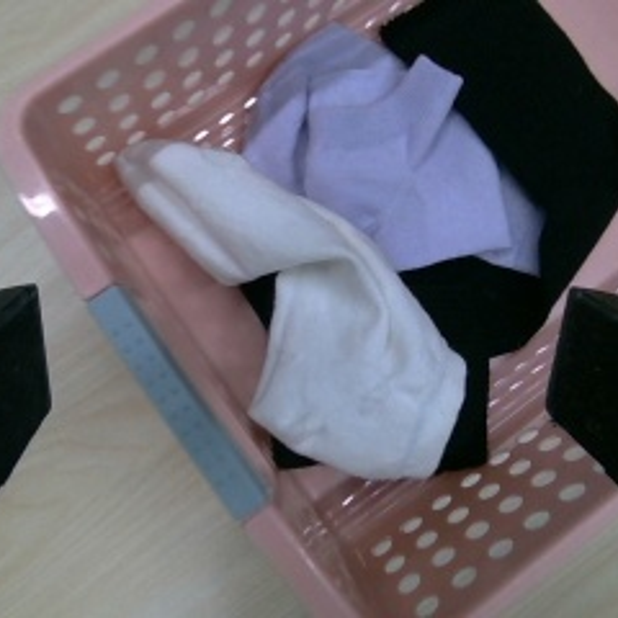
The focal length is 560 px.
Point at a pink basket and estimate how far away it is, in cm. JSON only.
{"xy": [431, 547], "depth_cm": 20.3}
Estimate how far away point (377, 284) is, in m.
0.200
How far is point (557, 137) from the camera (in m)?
0.245
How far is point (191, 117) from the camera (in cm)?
24.2
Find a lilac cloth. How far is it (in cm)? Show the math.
Pixel: (364, 142)
Endpoints: (280, 67), (537, 252)
Apparent span = sqrt((537 - 280)^2 + (252 - 67)^2) = 317 px
True span ≈ 13.9 cm
Depth = focal length * true span / apparent span = 560 * 13.9 / 317 = 24.6 cm
